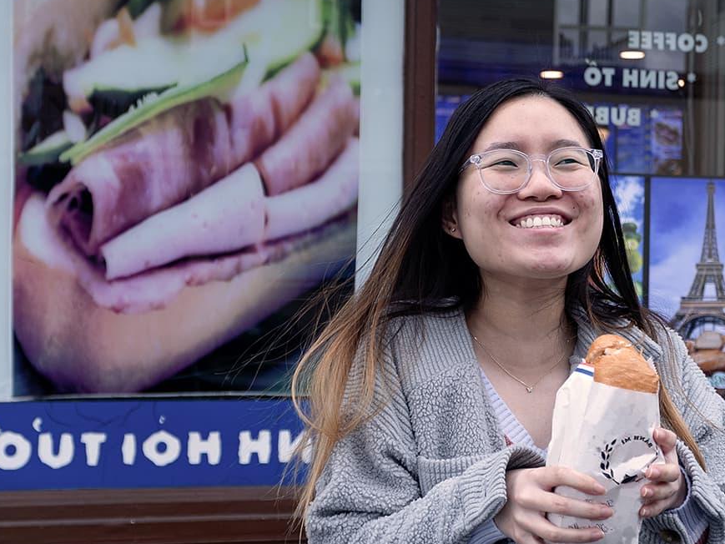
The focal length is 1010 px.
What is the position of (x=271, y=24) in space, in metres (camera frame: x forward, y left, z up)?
(3.97, 0.35, 0.97)

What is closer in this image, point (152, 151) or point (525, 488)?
point (525, 488)

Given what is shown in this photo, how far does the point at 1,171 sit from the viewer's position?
378cm

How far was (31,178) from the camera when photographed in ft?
12.5

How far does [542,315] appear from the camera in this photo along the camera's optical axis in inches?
70.2

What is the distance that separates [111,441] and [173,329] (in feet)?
1.56

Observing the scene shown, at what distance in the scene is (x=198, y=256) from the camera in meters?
3.91

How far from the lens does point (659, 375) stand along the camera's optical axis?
68.7 inches

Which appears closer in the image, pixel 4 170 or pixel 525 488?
pixel 525 488

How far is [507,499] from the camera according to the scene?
1441 millimetres

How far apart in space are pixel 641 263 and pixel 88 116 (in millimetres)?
2282

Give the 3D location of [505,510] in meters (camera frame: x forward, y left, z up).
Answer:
(1.45, -0.21, -0.34)

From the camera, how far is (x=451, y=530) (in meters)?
1.46

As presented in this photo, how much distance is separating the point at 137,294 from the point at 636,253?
202 cm

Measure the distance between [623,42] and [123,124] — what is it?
6.81ft

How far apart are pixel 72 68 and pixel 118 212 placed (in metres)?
0.56

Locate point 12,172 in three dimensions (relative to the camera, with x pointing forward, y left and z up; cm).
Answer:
(379, 129, 37)

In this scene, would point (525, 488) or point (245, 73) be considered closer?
point (525, 488)

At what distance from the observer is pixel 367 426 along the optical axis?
166 cm

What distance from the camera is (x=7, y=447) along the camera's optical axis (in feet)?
12.2

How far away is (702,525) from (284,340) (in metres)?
2.63
